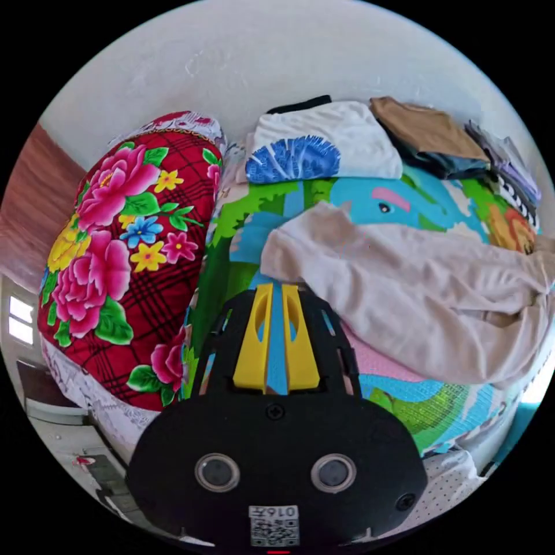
quick check: the point at (396, 391) or the point at (152, 220) closer to cam?
Answer: The point at (396, 391).
I'm wondering how far the point at (138, 229) is from the point at (179, 391).
Answer: About 0.318 m.
From where this photo was taken, how far away is the point at (403, 267)?
Answer: About 0.218 m.
